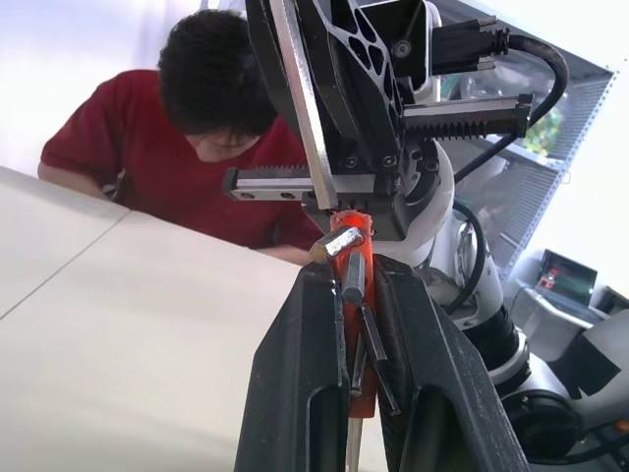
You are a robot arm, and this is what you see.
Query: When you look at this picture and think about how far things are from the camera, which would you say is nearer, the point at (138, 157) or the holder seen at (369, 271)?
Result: holder seen at (369, 271)
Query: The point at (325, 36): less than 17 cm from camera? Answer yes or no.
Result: Yes
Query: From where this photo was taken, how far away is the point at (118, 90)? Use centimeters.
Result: 66.6
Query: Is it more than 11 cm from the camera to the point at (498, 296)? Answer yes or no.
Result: Yes
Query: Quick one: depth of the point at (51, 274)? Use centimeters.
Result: 40.3
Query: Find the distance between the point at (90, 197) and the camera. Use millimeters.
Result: 659
